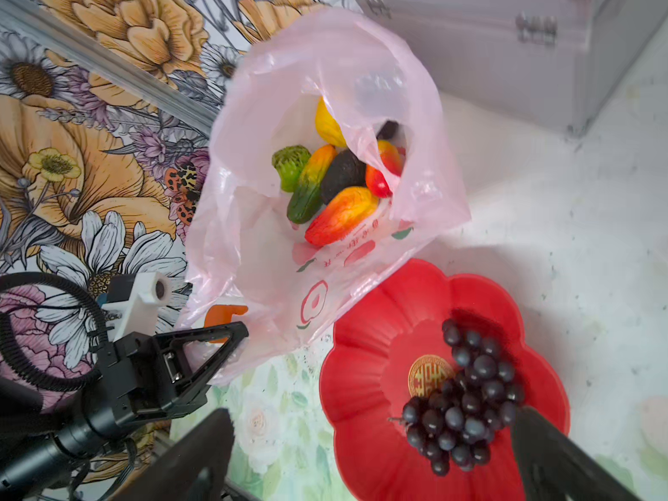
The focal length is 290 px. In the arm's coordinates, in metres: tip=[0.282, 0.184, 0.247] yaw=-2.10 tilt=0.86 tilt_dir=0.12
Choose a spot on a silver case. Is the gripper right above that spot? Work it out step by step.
Silver case: pixel (481, 43)
Where the gripper would land: (496, 356)
Offset right in the image ≈ 0.018 m (measured parallel to the ground, though from here the point appears left of the landing spot)
Offset up in the image ≈ 0.251 m
Image right, in the arm's axes = (cos(yaw), sin(yaw)) = (cos(-2.10), sin(-2.10)) = (-0.505, -0.863)
Image up, in the arm's axes = (-sin(yaw), cos(yaw)) = (0.863, -0.505)
Move = offset right * image right + offset up * image up = 0.018 * (-0.505, -0.863) + 0.251 * (0.863, -0.505) = (0.208, -0.142) m
Target = tip + move = (0.282, 0.184) + (0.208, -0.142) = (0.490, 0.042) m
Length of the move = sqrt(0.208^2 + (-0.142)^2) = 0.252 m
Lined up (within 0.02 m)? 0.252 >= 0.02, so no
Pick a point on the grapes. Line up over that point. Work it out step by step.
Grapes: pixel (468, 400)
Where the gripper would land: (496, 356)
Offset right in the image ≈ -0.026 m
Offset up in the image ≈ -0.036 m
Image right, in the arm's axes = (cos(yaw), sin(yaw)) = (cos(-2.10), sin(-2.10)) = (-0.505, -0.863)
Image up, in the arm's axes = (-sin(yaw), cos(yaw)) = (0.863, -0.505)
Move = offset right * image right + offset up * image up = -0.026 * (-0.505, -0.863) + (-0.036) * (0.863, -0.505) = (-0.018, 0.041) m
Target = tip + move = (0.282, 0.184) + (-0.018, 0.041) = (0.264, 0.225) m
Length of the move = sqrt((-0.018)^2 + 0.041^2) = 0.045 m
Lined up already (within 0.02 m)? 0.045 >= 0.02, so no
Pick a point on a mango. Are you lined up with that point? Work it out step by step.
Mango: pixel (341, 214)
Where the gripper would land: (496, 356)
Offset right in the image ≈ -0.191 m
Offset up in the image ≈ 0.164 m
Image right, in the arm's axes = (cos(yaw), sin(yaw)) = (cos(-2.10), sin(-2.10)) = (-0.505, -0.863)
Image up, in the arm's axes = (-sin(yaw), cos(yaw)) = (0.863, -0.505)
Move = offset right * image right + offset up * image up = -0.191 * (-0.505, -0.863) + 0.164 * (0.863, -0.505) = (0.238, 0.082) m
Target = tip + move = (0.282, 0.184) + (0.238, 0.082) = (0.520, 0.266) m
Length of the move = sqrt(0.238^2 + 0.082^2) = 0.252 m
Lined up (within 0.02 m)? 0.252 >= 0.02, so no
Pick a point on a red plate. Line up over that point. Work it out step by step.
Red plate: pixel (369, 343)
Where the gripper would land: (496, 356)
Offset right in the image ≈ -0.156 m
Offset up in the image ≈ 0.003 m
Image right, in the arm's axes = (cos(yaw), sin(yaw)) = (cos(-2.10), sin(-2.10)) = (-0.505, -0.863)
Image up, in the arm's axes = (-sin(yaw), cos(yaw)) = (0.863, -0.505)
Move = offset right * image right + offset up * image up = -0.156 * (-0.505, -0.863) + 0.003 * (0.863, -0.505) = (0.081, 0.133) m
Target = tip + move = (0.282, 0.184) + (0.081, 0.133) = (0.363, 0.317) m
Length of the move = sqrt(0.081^2 + 0.133^2) = 0.156 m
Lined up already (within 0.02 m)? 0.156 >= 0.02, so no
